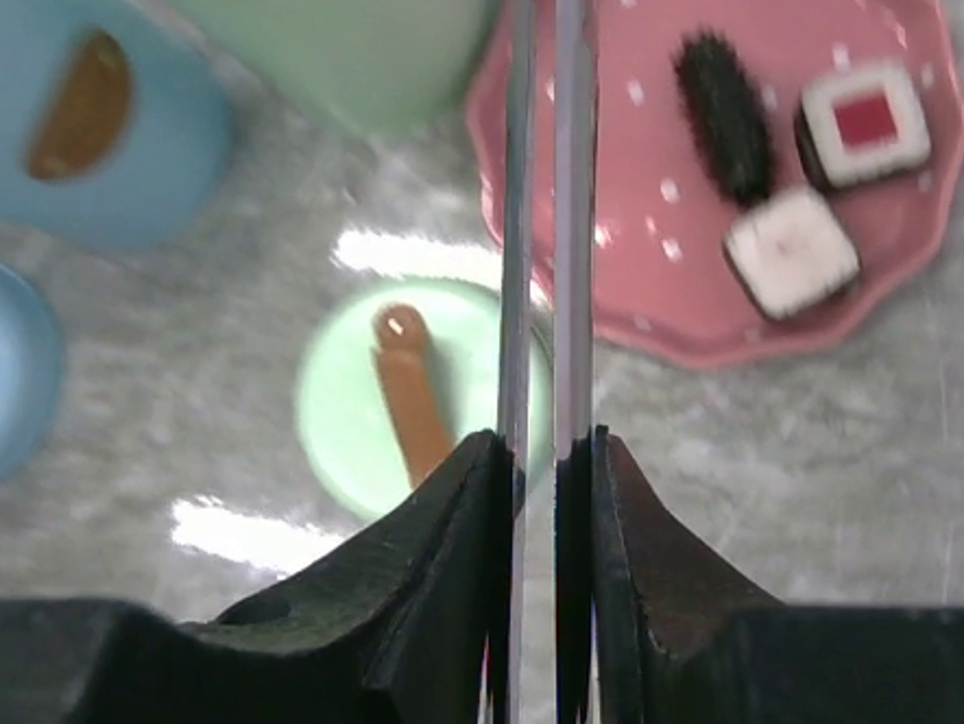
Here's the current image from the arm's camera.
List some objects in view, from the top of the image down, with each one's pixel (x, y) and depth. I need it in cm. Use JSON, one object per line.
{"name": "white sushi toy", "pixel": [869, 123], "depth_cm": 32.2}
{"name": "black sushi toy", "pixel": [736, 147], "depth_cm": 32.9}
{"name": "white sushi toy", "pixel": [790, 254], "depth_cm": 32.3}
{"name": "green round lid", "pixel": [345, 430], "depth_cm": 34.4}

